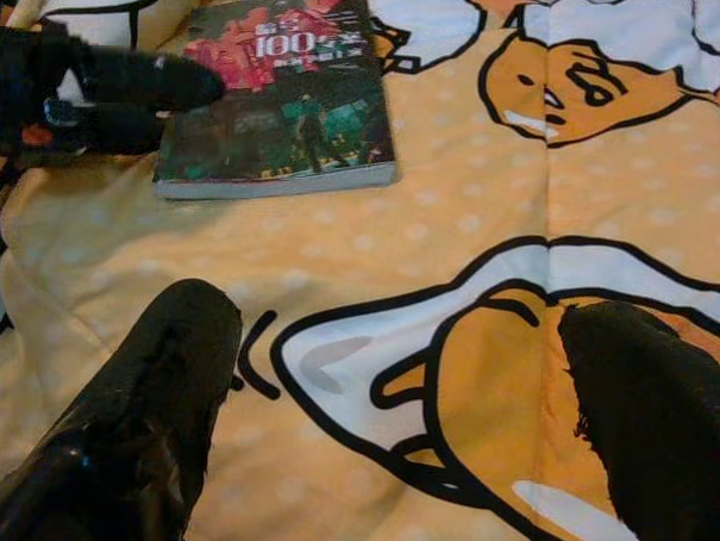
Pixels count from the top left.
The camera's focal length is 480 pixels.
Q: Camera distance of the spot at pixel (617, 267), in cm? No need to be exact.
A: 23
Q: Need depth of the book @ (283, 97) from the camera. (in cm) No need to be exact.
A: 33
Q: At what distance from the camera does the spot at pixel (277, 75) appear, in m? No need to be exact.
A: 0.34
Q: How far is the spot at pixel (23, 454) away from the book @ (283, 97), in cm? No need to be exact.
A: 28
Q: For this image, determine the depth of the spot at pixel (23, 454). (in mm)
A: 296
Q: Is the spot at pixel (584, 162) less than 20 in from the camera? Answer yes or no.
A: Yes
